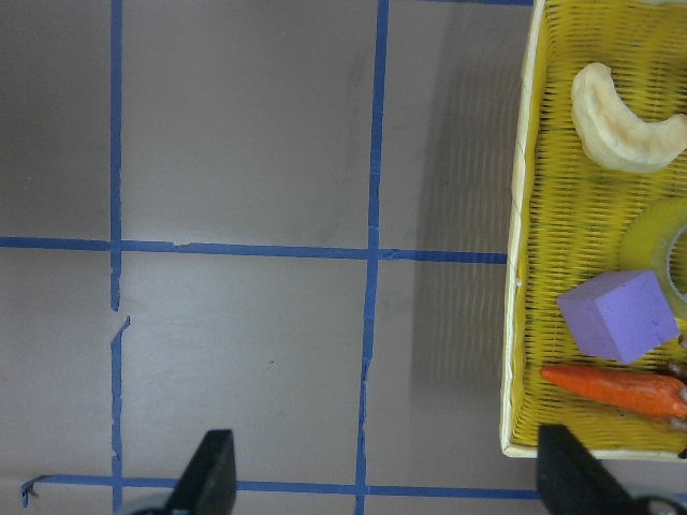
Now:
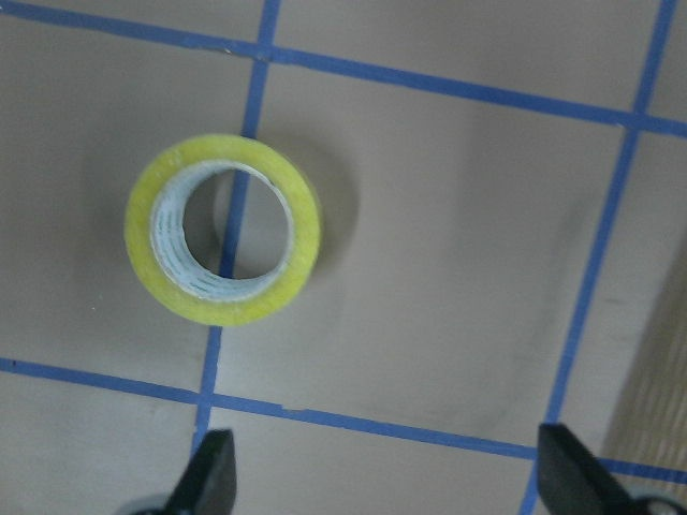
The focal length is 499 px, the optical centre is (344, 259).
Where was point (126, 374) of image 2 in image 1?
[55, 236]
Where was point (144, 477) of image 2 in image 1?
[79, 316]
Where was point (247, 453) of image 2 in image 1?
[153, 284]
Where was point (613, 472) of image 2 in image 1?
[430, 261]
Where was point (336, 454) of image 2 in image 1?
[219, 275]
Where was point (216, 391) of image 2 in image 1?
[123, 238]
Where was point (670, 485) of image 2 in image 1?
[475, 267]
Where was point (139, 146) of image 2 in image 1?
[43, 64]
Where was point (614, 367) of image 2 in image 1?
[411, 177]
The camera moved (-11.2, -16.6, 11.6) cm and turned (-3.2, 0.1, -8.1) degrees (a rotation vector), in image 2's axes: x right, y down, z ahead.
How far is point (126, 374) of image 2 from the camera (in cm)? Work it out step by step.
Match in image 1: (55, 236)
Lens distortion: small
Corrected for the turn = (55, 236) rotated by (3.2, -0.1, 8.1) degrees = (60, 167)
Shift in y = 167 - 374 = -207 px
Pixels from centre = 167 - 259 = -92 px
Depth = (focal length · move down - pixels from centre · move ahead) / shift = (499 · (-16.6) - (-92) · 11.6) / (-207) = (-8283.4 - (-1067.2)) / (-207) = -7216.2 / (-207) = 34.9 cm
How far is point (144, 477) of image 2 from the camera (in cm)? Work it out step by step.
Match in image 1: (79, 316)
Lens distortion: small
Corrected for the turn = (79, 316) rotated by (3.2, -0.1, 8.1) degrees = (75, 250)
Shift in y = 250 - 477 = -227 px
Pixels from centre = 250 - 259 = -9 px
Depth = (focal length · move down - pixels from centre · move ahead) / shift = (499 · (-16.6) - (-9) · 11.6) / (-227) = (-8283.4 - (-104.4)) / (-227) = -8179 / (-227) = 36.0 cm
